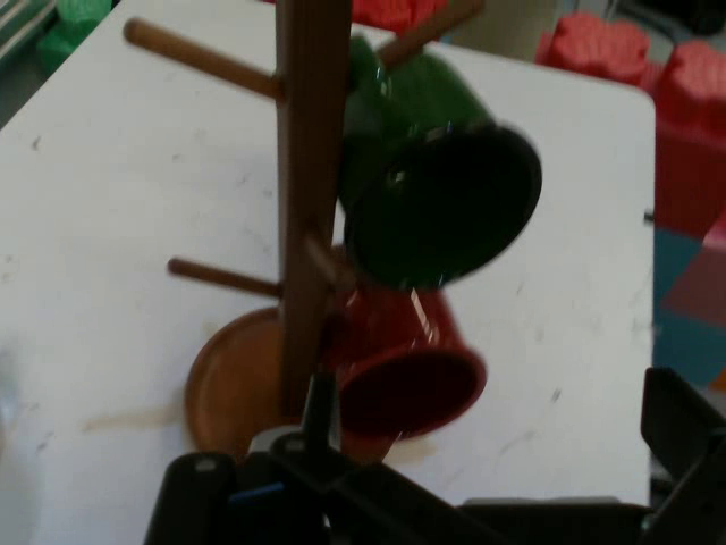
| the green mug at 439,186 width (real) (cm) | 8.6 |
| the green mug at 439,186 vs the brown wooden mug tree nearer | brown wooden mug tree |
